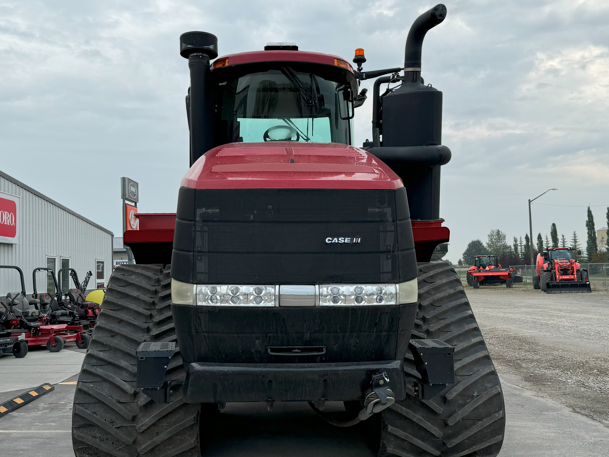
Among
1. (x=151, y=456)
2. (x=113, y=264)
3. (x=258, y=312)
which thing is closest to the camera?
(x=258, y=312)

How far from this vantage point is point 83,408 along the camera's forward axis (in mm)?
4397

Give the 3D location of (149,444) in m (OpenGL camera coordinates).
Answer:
(-1.09, -1.51, -4.40)

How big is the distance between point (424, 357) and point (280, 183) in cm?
143

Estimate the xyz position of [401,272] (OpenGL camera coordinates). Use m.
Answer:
(0.56, -0.26, -3.72)

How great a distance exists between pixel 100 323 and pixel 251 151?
180cm

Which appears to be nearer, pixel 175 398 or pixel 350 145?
pixel 175 398

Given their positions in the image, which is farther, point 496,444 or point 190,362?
point 496,444

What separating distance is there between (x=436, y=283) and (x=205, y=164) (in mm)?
2177

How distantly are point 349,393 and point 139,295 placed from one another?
81.5 inches

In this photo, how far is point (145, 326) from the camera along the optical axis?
479cm

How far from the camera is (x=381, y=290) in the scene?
368 cm

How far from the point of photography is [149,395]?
3.96m

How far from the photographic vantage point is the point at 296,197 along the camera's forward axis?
12.1 ft

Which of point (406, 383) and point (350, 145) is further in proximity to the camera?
point (350, 145)

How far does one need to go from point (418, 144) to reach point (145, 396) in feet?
8.94

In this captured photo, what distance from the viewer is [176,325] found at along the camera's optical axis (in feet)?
12.3

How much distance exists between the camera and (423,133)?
16.0 feet

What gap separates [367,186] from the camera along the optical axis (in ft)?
12.3

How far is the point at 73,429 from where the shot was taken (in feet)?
14.4

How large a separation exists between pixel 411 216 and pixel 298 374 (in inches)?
80.5

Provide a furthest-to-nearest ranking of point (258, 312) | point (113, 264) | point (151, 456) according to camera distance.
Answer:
point (113, 264)
point (151, 456)
point (258, 312)

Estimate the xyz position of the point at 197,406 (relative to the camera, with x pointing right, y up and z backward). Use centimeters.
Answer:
(-75, -125, -445)
